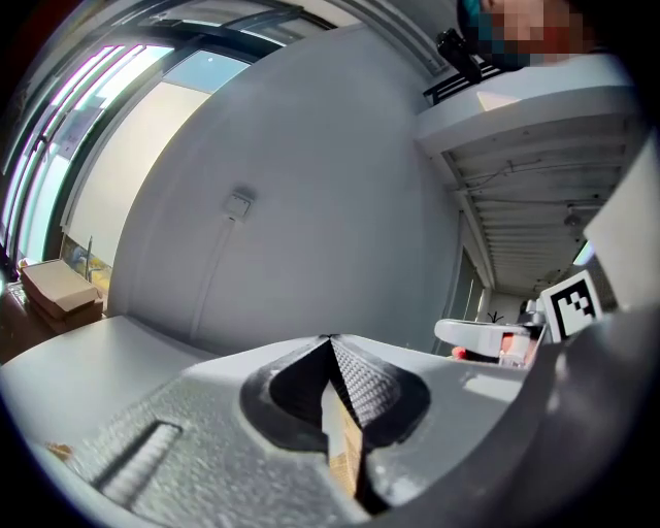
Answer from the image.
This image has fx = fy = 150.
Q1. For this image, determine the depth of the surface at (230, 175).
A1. The surface at (230, 175) sits about 465 mm away.

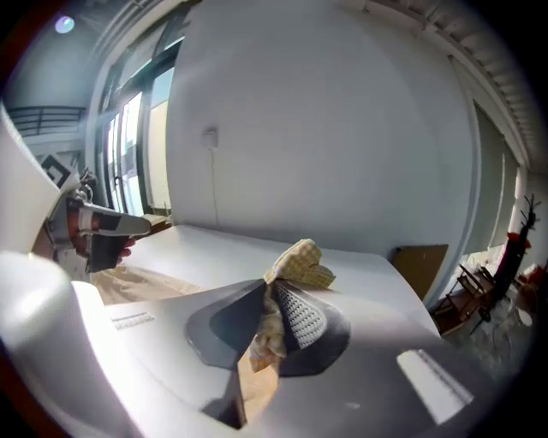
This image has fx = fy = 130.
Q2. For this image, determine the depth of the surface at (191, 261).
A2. The surface at (191, 261) sits about 421 mm away.

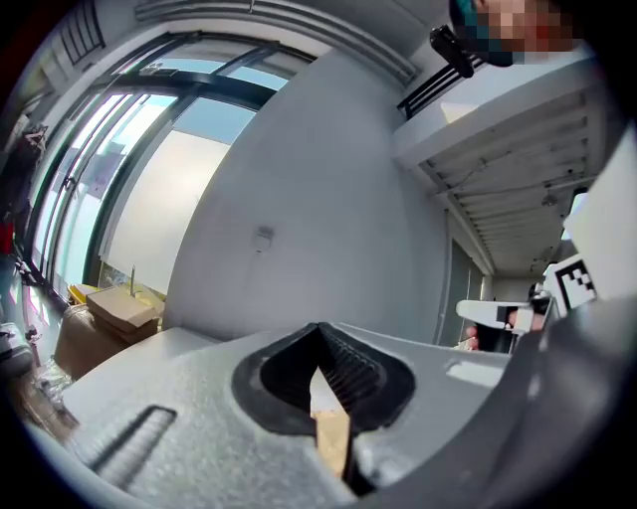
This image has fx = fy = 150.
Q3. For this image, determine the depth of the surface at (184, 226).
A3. The surface at (184, 226) sits about 779 mm away.

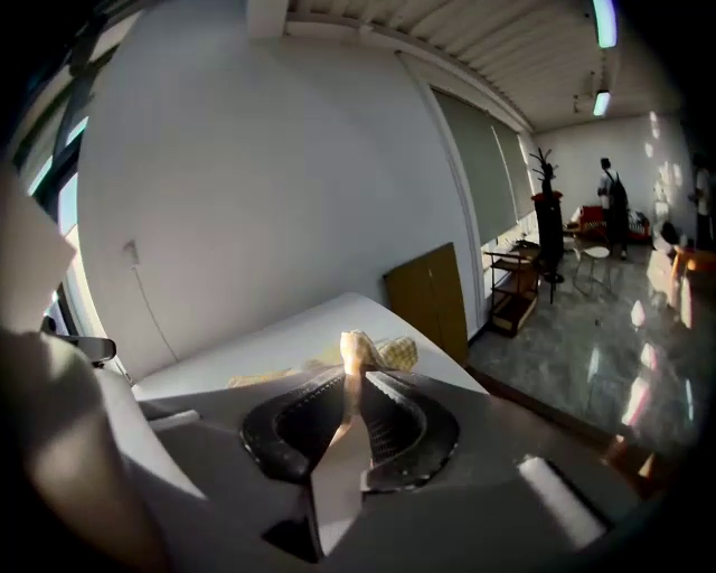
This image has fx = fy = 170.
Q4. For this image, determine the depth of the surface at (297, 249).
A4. The surface at (297, 249) sits about 676 mm away.

